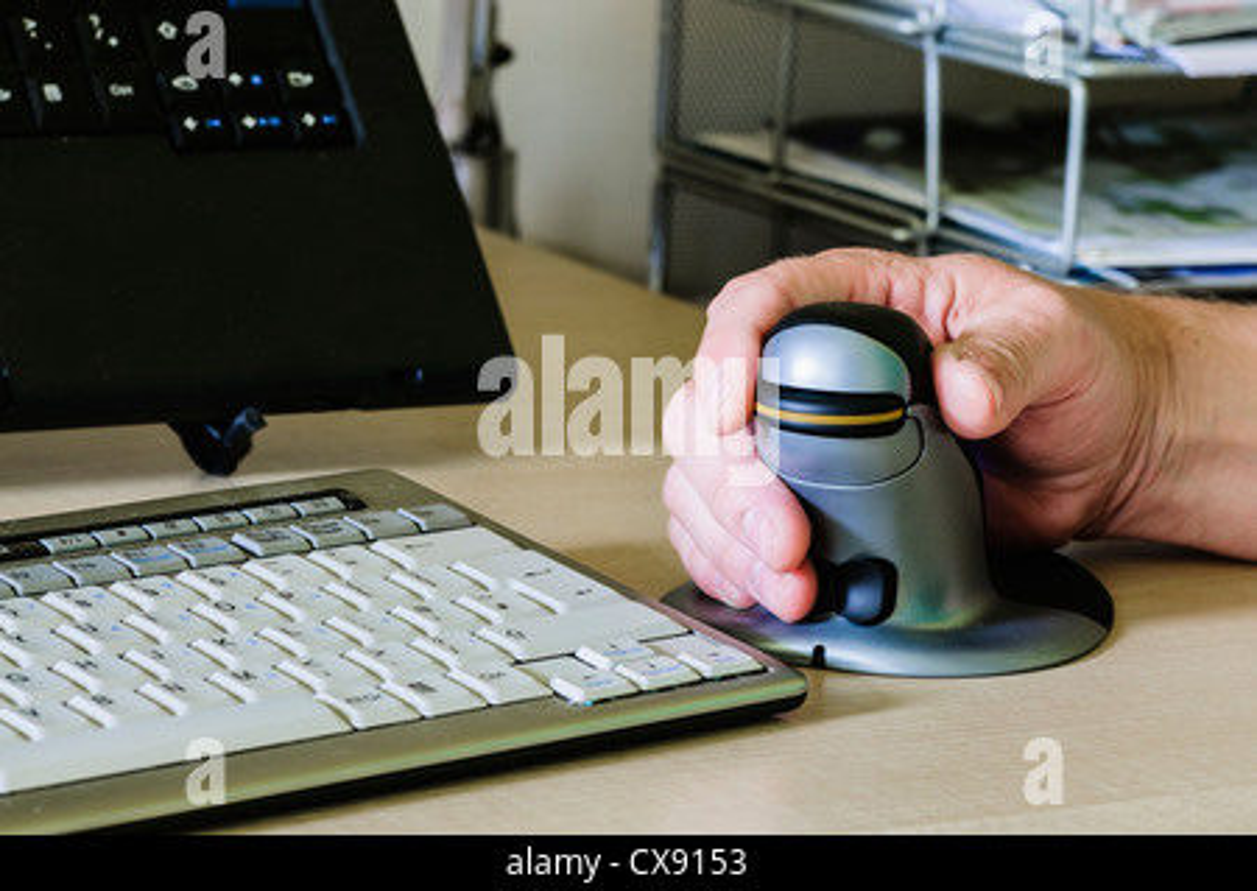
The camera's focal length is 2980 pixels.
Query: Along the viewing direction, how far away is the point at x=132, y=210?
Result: 35 inches
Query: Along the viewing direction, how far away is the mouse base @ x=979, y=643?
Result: 30 inches
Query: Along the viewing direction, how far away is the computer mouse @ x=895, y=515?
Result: 30 inches
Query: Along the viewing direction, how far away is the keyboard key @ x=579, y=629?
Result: 29 inches
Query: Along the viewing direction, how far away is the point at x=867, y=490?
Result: 30 inches
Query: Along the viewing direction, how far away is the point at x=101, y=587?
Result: 29 inches
